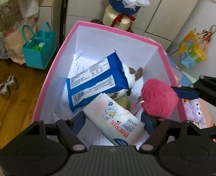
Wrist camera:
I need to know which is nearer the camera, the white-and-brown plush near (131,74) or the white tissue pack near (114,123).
white tissue pack
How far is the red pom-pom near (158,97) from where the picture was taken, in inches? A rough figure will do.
6
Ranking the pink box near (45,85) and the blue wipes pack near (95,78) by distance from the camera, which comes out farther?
blue wipes pack
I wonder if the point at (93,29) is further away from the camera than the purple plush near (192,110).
No
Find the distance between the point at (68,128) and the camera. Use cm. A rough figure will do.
8
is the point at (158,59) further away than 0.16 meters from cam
Yes
